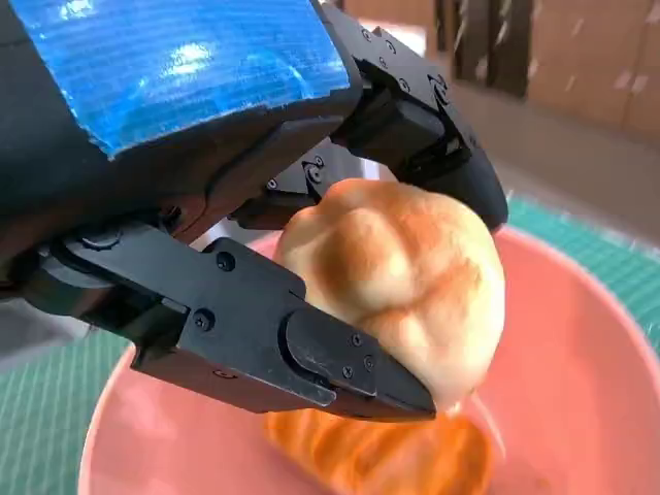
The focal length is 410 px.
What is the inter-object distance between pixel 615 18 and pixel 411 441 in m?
2.130

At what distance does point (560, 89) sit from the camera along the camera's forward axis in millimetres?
2023

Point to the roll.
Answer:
(403, 278)

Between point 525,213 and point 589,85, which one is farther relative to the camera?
point 589,85

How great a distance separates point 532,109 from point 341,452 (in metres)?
2.572

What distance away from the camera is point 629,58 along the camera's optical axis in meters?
1.639

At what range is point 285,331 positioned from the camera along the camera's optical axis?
0.076 metres

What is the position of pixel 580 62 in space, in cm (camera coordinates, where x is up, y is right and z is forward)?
(87.8, 117.6, 187.1)

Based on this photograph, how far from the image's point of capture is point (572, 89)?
1954 millimetres

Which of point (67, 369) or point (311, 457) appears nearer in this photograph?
point (311, 457)

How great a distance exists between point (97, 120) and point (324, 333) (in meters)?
0.054

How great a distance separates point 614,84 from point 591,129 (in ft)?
0.791

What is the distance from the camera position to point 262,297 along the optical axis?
0.249 ft

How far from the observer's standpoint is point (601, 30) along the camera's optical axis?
1.717 metres

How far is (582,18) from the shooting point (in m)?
1.792

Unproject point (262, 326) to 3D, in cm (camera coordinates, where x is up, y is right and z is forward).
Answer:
(-1.4, -1.2, 7.4)

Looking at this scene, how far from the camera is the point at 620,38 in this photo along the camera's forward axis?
1653 millimetres

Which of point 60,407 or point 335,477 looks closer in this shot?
point 335,477
